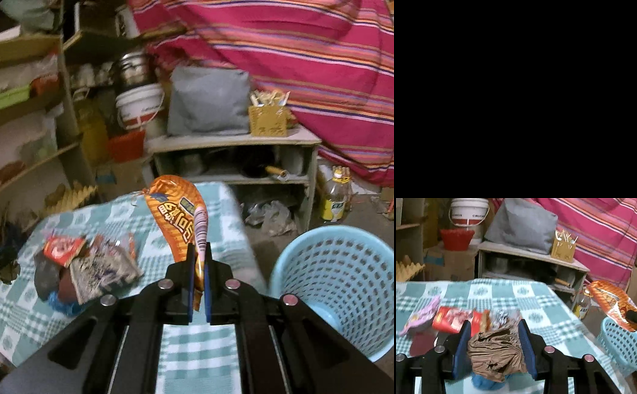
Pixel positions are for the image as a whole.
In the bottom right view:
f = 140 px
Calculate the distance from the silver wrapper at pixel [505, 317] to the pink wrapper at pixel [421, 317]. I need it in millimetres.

About 195 millimetres.

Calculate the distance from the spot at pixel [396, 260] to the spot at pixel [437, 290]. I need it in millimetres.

About 649 millimetres.

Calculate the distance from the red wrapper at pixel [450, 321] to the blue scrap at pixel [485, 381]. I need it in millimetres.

About 129 millimetres.

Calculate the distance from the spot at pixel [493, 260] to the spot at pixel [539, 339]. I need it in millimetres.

About 915 millimetres.

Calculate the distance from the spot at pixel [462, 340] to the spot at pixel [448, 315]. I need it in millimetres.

About 184 millimetres.

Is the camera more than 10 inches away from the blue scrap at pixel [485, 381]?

No.

